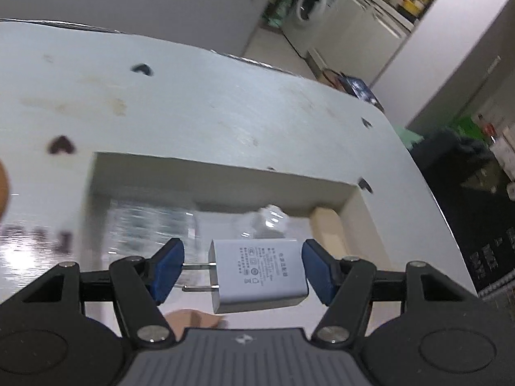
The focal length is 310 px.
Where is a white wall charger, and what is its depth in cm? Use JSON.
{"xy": [260, 274], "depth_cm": 13.3}
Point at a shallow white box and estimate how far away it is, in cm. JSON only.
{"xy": [223, 170], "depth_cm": 26.1}
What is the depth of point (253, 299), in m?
0.126
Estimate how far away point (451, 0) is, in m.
1.240
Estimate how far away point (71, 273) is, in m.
0.083
